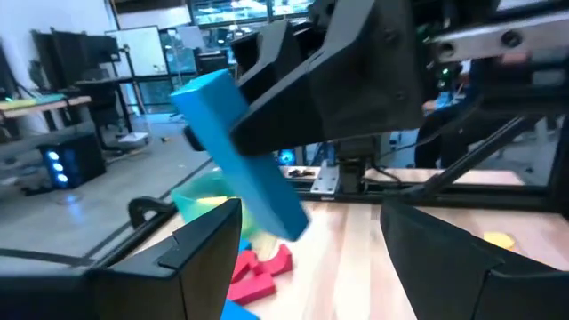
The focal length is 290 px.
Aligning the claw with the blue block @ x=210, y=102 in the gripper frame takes 4cm to the left and 4cm up.
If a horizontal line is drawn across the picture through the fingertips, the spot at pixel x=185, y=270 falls below it.
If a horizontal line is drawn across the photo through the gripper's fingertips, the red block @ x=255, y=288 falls below it.
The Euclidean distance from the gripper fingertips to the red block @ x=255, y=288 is 32cm.
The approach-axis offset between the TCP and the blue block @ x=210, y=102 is 1cm.
